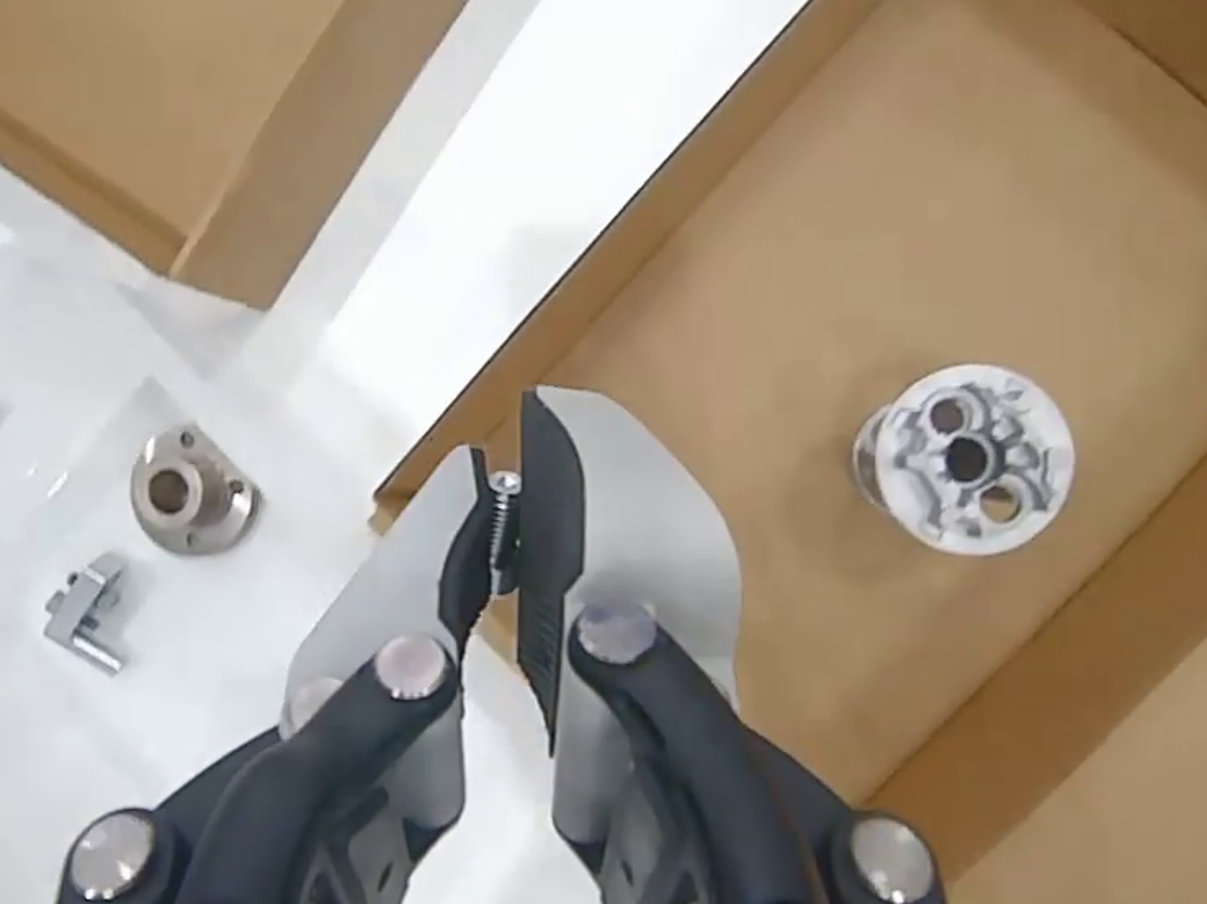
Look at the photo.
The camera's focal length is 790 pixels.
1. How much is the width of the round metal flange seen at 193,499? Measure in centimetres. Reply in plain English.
The true width of the round metal flange seen at 193,499 is 5.7 centimetres.
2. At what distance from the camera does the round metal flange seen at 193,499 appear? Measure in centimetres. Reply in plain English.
The distance from the camera to the round metal flange seen at 193,499 is 32.1 centimetres.
